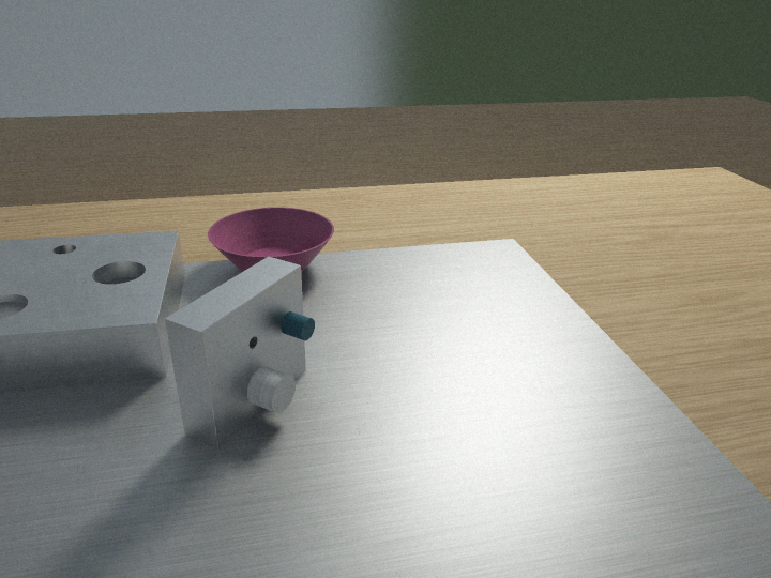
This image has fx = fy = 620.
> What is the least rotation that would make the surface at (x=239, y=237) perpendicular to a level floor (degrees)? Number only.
37
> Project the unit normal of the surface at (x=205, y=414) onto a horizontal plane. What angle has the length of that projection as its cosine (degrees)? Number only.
0
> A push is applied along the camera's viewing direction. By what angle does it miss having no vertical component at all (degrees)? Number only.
29
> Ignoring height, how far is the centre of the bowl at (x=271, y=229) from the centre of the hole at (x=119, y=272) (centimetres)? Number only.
13.9
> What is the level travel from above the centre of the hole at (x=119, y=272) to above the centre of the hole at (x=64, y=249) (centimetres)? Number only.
6.8
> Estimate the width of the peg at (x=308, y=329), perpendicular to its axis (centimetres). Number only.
1.5
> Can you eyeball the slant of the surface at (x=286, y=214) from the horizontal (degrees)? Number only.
56
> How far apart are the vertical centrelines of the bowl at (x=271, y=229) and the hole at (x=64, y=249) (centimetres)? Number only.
16.6
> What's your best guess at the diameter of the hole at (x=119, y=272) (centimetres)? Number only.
3.7
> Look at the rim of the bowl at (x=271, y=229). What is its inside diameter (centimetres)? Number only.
10.7
